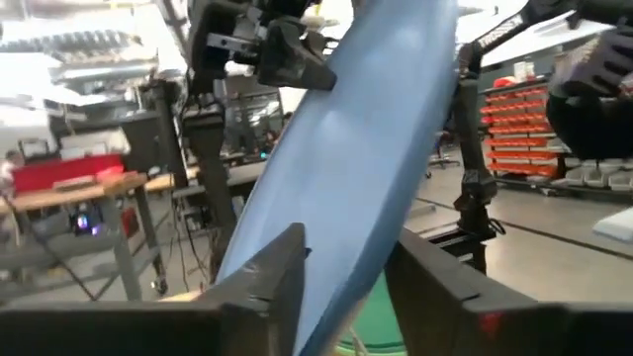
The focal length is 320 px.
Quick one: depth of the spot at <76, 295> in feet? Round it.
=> Around 9 ft
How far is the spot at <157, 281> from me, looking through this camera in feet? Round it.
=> Around 9 ft
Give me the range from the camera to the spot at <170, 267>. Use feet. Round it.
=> Around 10 ft
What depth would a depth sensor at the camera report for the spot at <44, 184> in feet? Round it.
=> Around 7 ft
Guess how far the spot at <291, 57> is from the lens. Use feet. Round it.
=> Around 1 ft
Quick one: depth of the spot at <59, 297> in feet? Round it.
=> Around 9 ft
